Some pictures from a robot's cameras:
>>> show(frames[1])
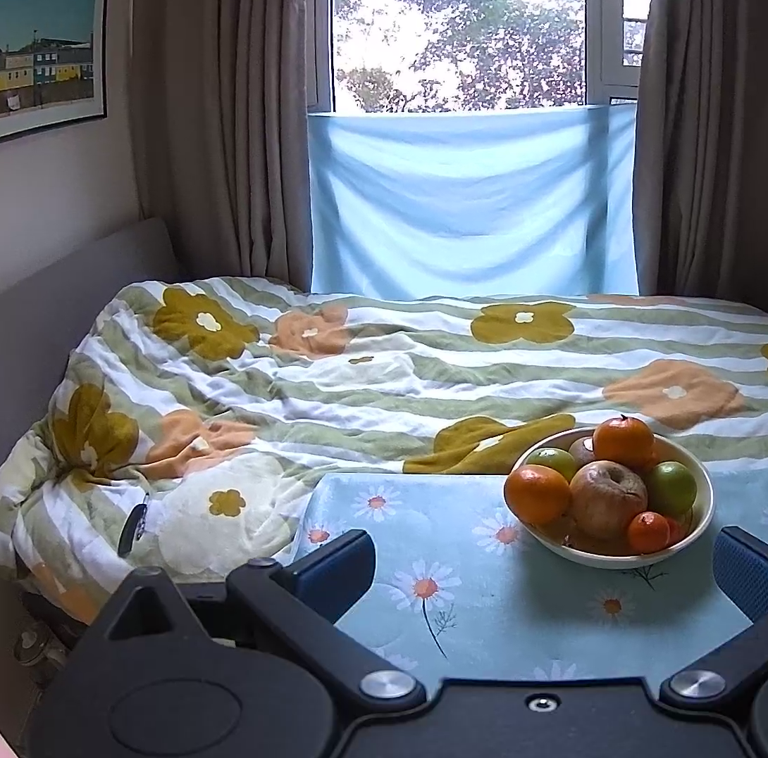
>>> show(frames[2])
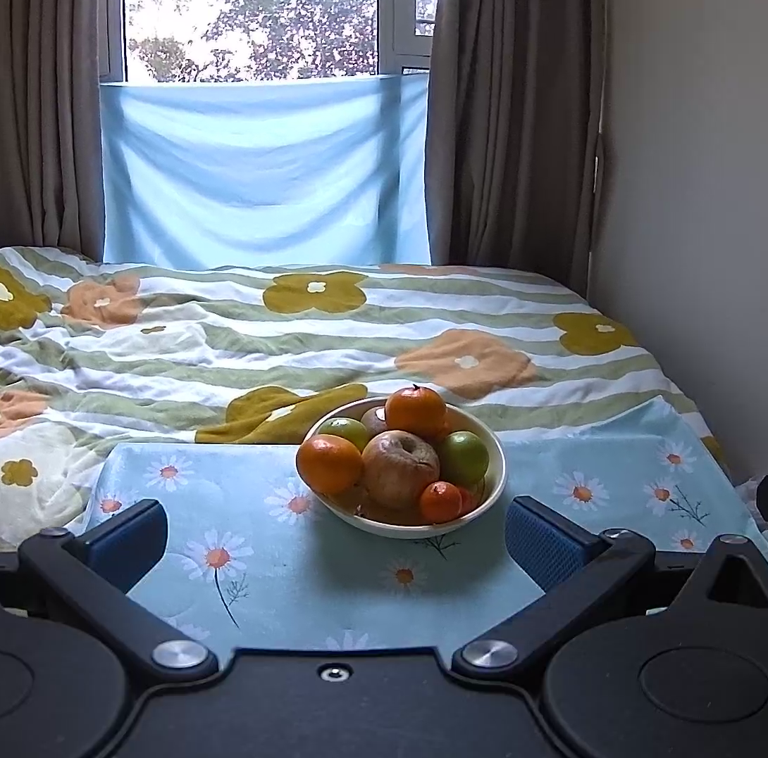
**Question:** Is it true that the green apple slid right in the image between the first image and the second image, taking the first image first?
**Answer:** no

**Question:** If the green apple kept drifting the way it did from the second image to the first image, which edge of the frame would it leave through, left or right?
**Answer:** right

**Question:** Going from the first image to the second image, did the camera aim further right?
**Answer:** yes

